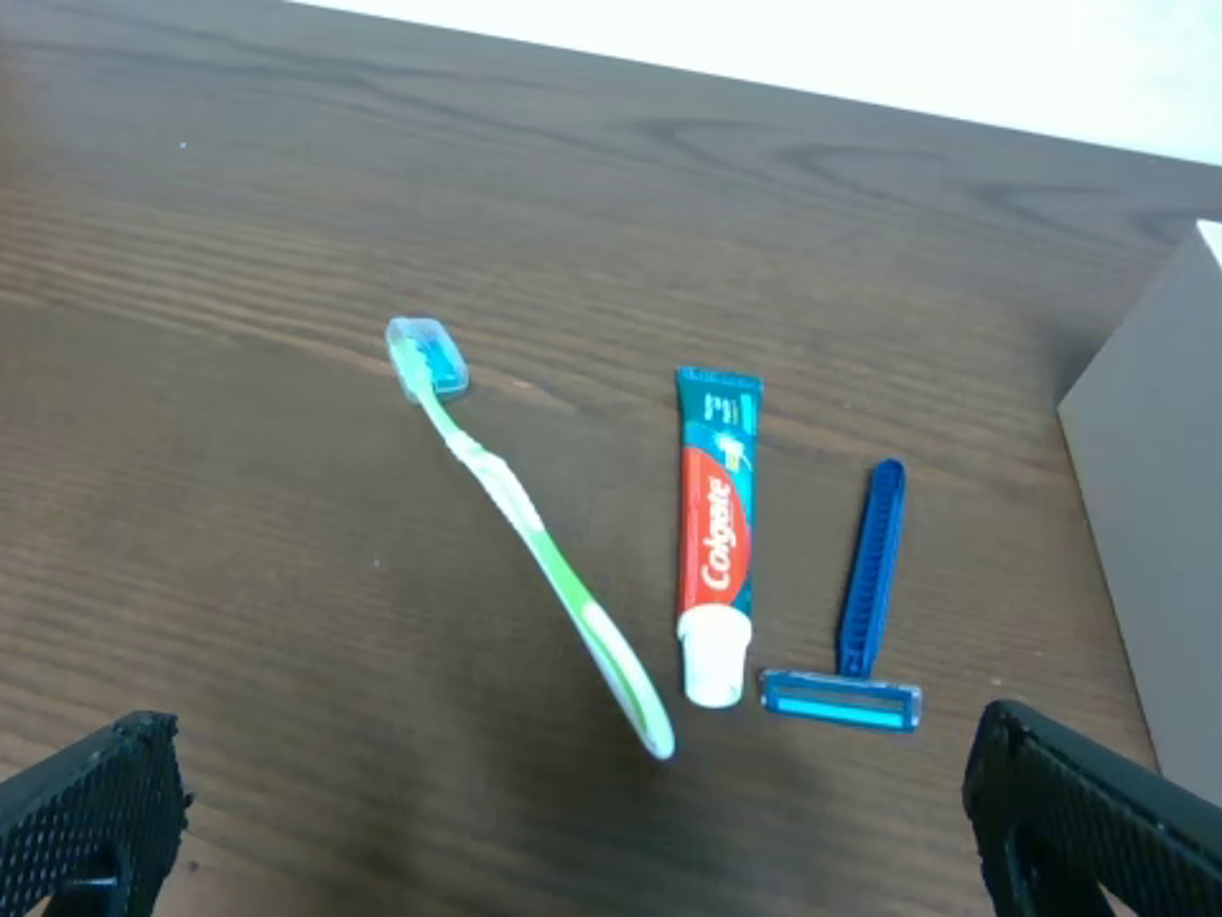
For the blue plastic razor @ column 843, row 699 to get to the toothbrush @ column 426, row 355, it must be dragged across the image to the left.
Since the toothbrush @ column 426, row 355 won't move, the toothpaste tube @ column 719, row 396 must go to the left in the image to meet it.
For the toothpaste tube @ column 719, row 396 versus the blue plastic razor @ column 843, row 699 in the camera frame, the vertical direction is up.
The blue plastic razor @ column 843, row 699 is the target; the vertical direction the toothbrush @ column 426, row 355 needs to travel in the image is down.
